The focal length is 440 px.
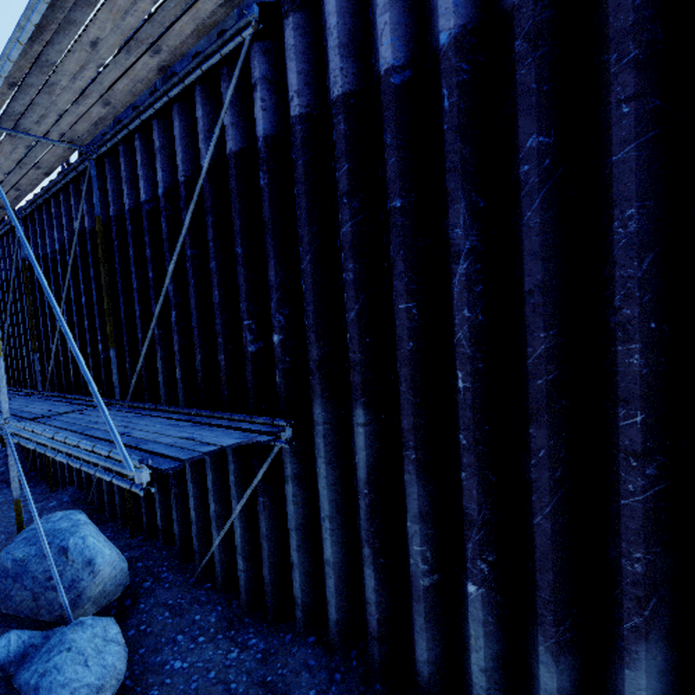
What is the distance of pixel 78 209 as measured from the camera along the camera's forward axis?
7555 mm

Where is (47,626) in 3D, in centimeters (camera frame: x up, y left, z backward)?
(-323, 348, -481)

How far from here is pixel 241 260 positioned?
189 inches

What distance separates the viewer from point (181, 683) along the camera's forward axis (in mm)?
4321

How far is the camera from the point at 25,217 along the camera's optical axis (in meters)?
9.41

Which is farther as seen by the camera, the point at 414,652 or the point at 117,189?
the point at 117,189

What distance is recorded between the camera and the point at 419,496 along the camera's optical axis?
364 cm

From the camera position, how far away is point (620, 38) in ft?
8.59

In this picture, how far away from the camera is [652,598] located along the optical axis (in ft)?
8.92

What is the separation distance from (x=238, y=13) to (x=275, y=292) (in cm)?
351

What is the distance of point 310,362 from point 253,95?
2.73 meters

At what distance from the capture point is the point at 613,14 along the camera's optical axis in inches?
104

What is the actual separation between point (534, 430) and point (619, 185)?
1541 millimetres

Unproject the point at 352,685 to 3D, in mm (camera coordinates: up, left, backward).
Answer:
(-3116, -35, -3984)

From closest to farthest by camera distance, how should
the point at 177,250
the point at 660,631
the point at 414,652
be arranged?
the point at 660,631 < the point at 414,652 < the point at 177,250

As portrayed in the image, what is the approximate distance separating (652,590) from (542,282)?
195 centimetres

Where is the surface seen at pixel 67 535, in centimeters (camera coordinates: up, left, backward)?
(-232, 346, -517)

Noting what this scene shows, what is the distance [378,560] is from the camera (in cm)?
399

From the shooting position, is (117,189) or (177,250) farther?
(117,189)

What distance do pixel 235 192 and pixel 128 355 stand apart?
3.44 m

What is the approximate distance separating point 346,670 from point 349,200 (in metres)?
4.33

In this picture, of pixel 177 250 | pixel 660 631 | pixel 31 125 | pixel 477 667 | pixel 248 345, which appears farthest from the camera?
pixel 31 125
